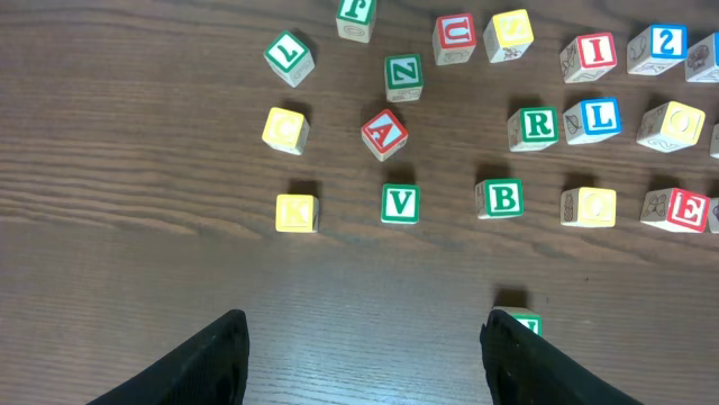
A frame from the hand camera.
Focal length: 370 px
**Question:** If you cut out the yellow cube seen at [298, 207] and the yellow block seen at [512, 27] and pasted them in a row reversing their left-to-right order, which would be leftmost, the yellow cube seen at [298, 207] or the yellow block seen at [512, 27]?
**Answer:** The yellow block

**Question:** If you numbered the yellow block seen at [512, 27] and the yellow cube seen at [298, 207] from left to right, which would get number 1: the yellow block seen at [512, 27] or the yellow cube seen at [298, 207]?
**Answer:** The yellow cube

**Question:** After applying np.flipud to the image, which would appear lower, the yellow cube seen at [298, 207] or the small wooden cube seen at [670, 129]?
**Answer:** The small wooden cube

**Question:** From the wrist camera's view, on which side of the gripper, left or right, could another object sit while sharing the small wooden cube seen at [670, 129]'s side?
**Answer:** Right

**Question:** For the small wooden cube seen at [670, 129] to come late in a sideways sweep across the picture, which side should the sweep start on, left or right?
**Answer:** Left

